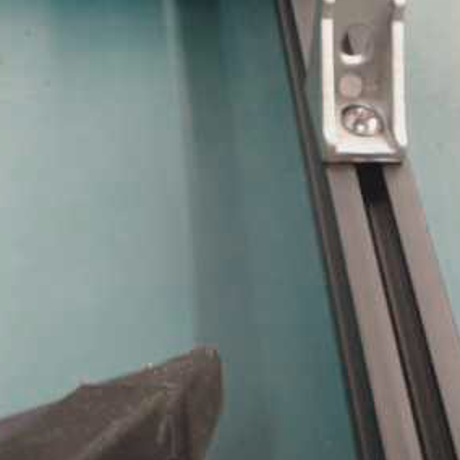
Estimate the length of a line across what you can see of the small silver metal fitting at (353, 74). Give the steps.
Actual span ≈ 2.1 cm
Opposite edges: (310, 74), (402, 74)
Span in pixels = 402 − 310 = 92 px
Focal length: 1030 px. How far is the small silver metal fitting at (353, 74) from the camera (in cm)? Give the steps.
Distance = focal length × actual span / span in pixels = 1030 × 2.1 / 92 = 23.5 cm
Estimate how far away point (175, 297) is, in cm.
24.1
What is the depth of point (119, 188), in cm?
26.3
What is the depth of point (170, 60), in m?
0.304
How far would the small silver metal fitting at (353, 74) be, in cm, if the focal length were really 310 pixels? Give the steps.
Distance = focal length × actual span / span in pixels = 310 × 2.1 / 92 = 7.1 cm
